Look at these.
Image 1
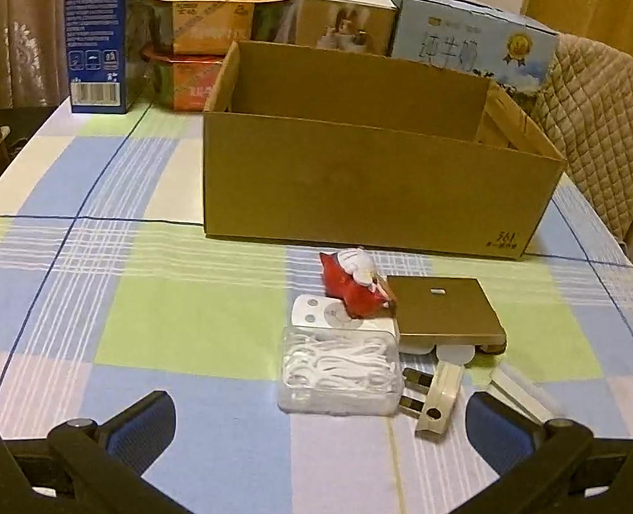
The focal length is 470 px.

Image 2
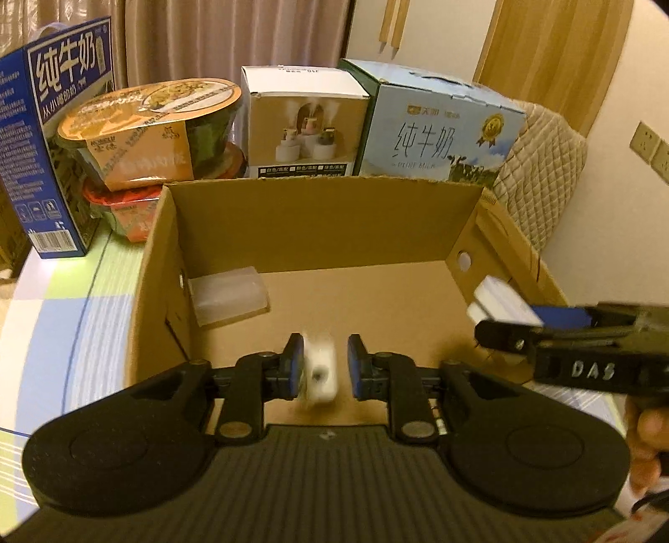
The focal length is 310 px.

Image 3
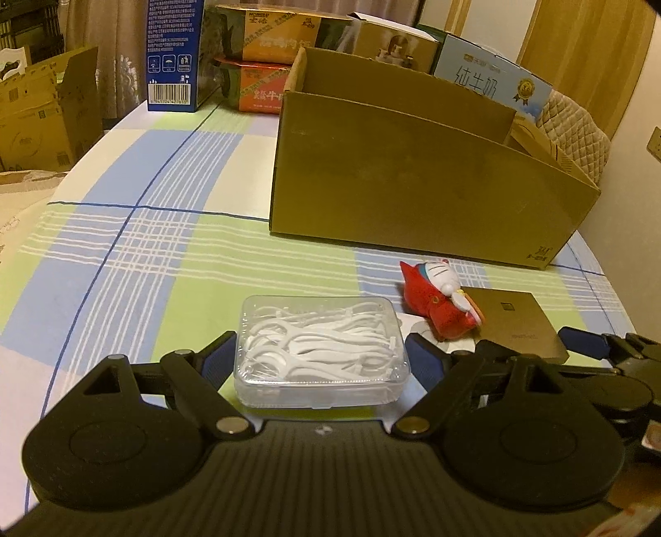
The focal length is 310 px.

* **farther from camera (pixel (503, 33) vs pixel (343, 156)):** Pixel (503, 33).
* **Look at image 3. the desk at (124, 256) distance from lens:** 21.8 cm.
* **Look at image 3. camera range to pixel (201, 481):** 4.2 cm.
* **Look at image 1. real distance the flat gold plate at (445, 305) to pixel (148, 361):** 23.6 cm.
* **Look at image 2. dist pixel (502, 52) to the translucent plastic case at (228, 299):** 62.0 cm.
